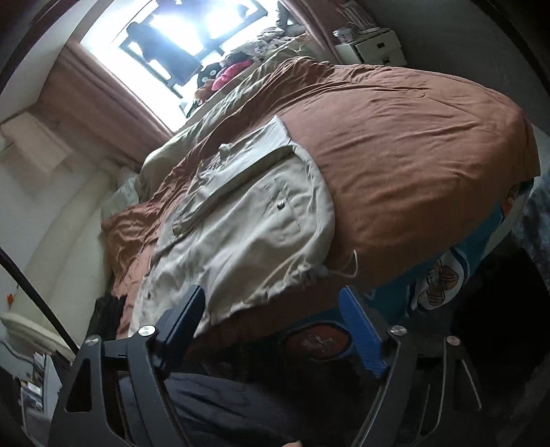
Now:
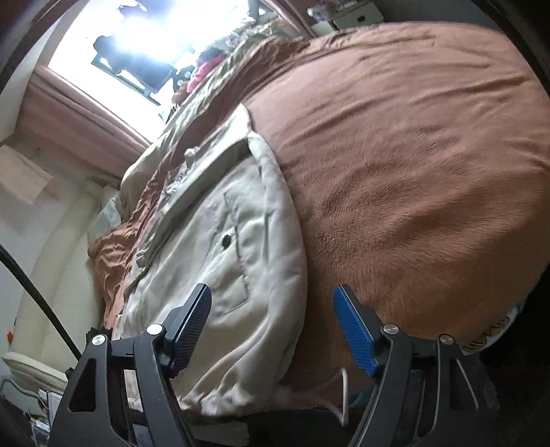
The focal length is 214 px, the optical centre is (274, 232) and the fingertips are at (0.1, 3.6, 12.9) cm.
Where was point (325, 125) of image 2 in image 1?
[344, 146]
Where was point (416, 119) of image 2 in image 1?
[395, 150]
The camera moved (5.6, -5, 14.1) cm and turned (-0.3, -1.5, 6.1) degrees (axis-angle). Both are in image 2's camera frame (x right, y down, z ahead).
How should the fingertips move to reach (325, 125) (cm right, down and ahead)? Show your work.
Same point in image 1: (344, 146)
Lens distortion: too large to triangulate
Depth: about 22.8 cm
Right of the camera: about 6.1 cm
Down from the camera: about -12.8 cm
Offset = (right, down, depth) - fingertips = (6.1, -12.8, 22.8) - (0.1, 3.6, 12.9) = (6.0, -16.4, 9.9) cm
If I closed now, would that point be between the fingertips? no
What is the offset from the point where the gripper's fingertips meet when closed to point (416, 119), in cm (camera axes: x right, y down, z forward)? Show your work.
Same point in image 1: (395, 150)
Lens distortion: too large to triangulate
Depth: about 15.2 cm
Right of the camera: about 14.0 cm
Down from the camera: about -11.1 cm
Offset = (right, down, depth) - fingertips = (14.0, -11.1, 15.2) - (0.1, 3.6, 12.9) = (13.9, -14.7, 2.3) cm
If I closed now, would that point be between the fingertips? no
